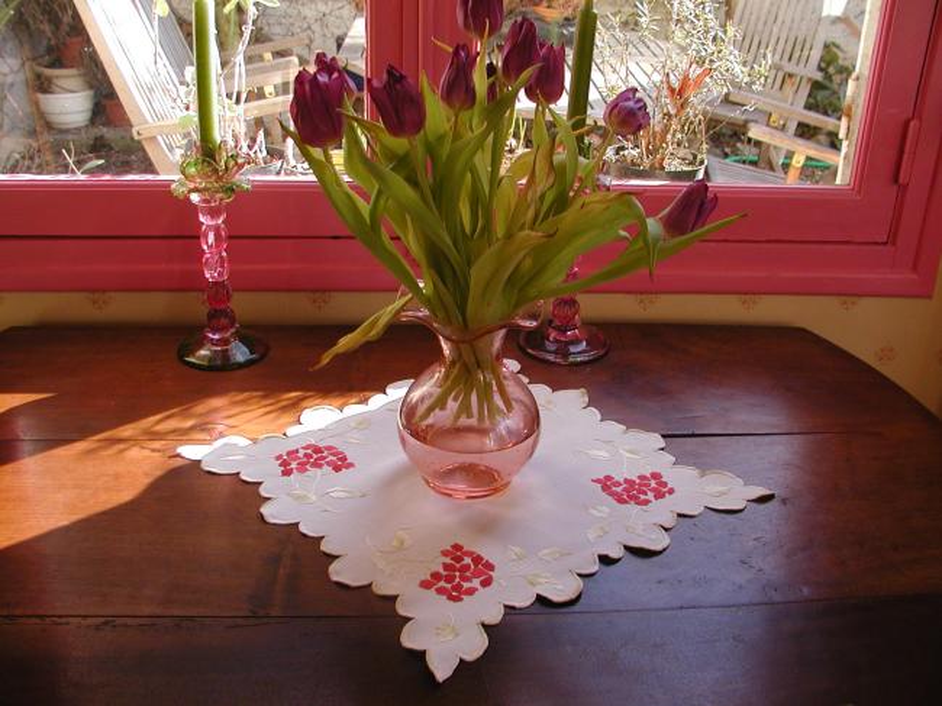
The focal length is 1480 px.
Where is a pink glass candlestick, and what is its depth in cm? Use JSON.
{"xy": [218, 300], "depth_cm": 169.1}
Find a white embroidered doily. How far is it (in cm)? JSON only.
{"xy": [470, 538], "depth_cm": 135.7}
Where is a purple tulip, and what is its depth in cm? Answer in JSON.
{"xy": [318, 108], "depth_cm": 124.4}
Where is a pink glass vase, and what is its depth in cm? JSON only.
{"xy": [468, 413], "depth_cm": 137.7}
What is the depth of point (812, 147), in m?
1.884
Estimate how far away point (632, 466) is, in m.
1.488
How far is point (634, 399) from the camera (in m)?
1.634
